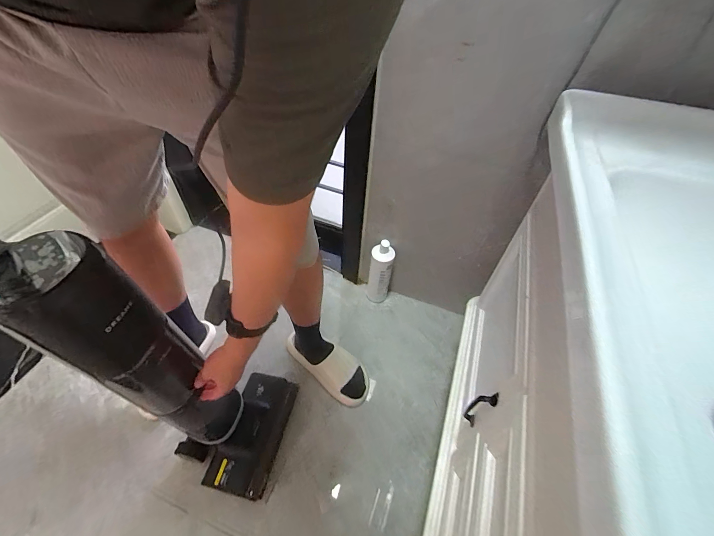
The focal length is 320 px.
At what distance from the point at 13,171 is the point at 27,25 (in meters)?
0.84

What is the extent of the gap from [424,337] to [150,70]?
0.96 m

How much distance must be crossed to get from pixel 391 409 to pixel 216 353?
0.57m

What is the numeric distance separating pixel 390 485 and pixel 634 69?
3.235 ft

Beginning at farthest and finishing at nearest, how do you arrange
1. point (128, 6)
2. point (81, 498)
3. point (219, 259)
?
point (219, 259) > point (81, 498) > point (128, 6)

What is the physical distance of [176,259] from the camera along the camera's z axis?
801 mm

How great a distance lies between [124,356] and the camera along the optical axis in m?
0.45

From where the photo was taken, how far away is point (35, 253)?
1.255 feet

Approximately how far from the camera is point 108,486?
2.601 ft

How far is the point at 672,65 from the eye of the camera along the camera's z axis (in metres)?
0.50

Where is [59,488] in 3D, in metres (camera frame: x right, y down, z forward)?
(-0.738, 0.547, 0.790)

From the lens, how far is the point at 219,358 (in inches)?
21.15

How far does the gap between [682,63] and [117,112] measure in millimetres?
819

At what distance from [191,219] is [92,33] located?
103.6 cm

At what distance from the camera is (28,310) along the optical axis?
0.36m

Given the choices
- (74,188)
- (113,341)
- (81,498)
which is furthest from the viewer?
(81,498)

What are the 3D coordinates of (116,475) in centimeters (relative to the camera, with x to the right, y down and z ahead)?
(-60.9, 52.5, 80.7)

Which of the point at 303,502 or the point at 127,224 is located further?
the point at 303,502

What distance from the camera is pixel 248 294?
1.449 feet

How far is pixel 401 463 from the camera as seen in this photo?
83.9cm

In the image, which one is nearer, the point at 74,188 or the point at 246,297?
the point at 246,297

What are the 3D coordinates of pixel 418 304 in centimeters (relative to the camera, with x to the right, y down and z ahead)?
(22.3, 13.3, 115.8)

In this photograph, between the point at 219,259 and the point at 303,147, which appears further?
the point at 219,259
